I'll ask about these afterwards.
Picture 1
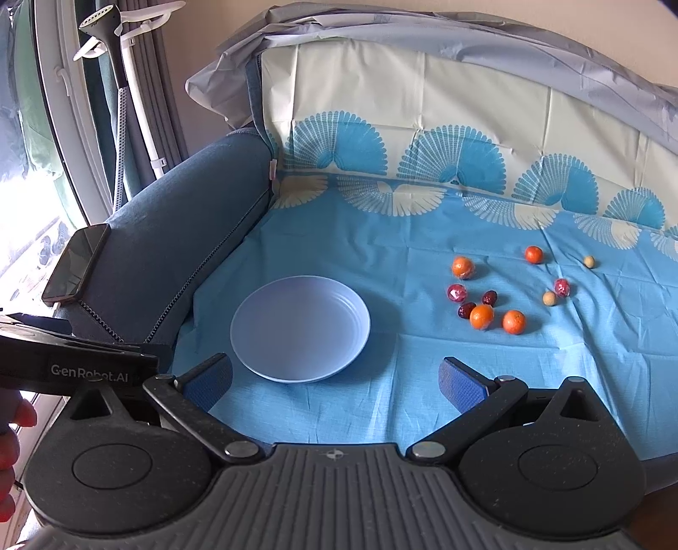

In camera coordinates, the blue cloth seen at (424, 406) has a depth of 355 millimeters.
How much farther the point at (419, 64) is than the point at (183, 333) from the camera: 138 millimeters.
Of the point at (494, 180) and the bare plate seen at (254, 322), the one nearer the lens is the bare plate seen at (254, 322).
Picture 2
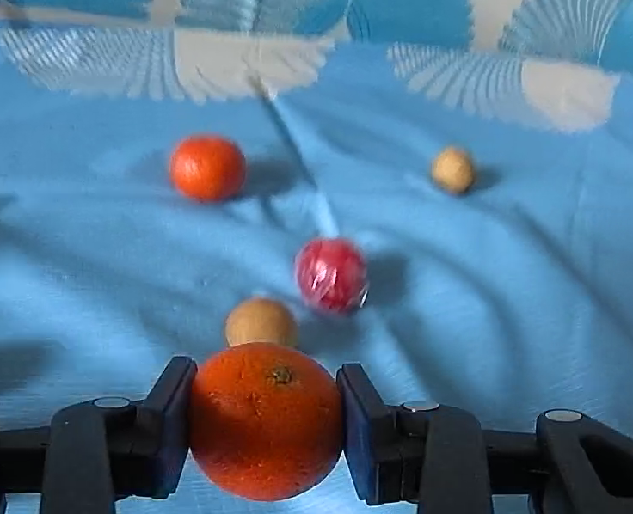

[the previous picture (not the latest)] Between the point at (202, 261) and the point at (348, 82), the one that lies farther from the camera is the point at (348, 82).
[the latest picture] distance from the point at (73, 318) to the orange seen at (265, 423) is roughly 141 millimeters
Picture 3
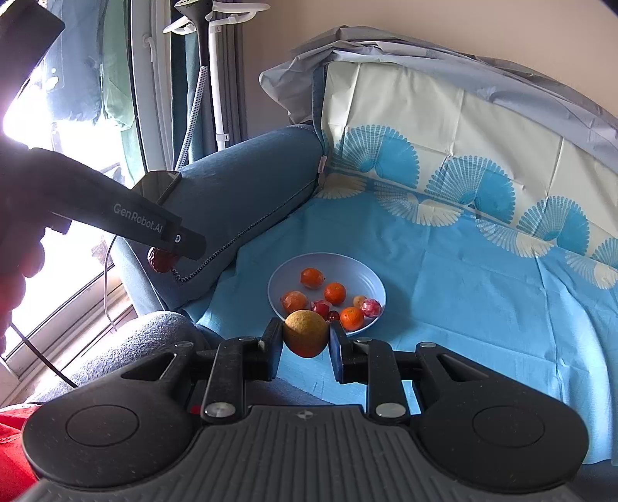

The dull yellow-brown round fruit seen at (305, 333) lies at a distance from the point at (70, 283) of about 1258 millimeters.
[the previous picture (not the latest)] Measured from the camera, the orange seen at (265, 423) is 115 millimeters away.
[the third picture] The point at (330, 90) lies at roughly 759 millimeters from the camera.
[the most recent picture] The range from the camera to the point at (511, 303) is 471 millimeters.
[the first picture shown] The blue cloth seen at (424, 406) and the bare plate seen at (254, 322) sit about 263 millimeters from each other.
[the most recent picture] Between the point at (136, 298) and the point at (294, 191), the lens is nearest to the point at (136, 298).
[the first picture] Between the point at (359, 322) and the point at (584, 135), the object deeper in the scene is the point at (584, 135).
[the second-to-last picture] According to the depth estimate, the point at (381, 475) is 95 millimeters from the camera.
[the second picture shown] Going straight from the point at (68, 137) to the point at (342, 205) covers 160 millimeters.
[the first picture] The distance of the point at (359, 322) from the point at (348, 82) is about 562 millimeters.
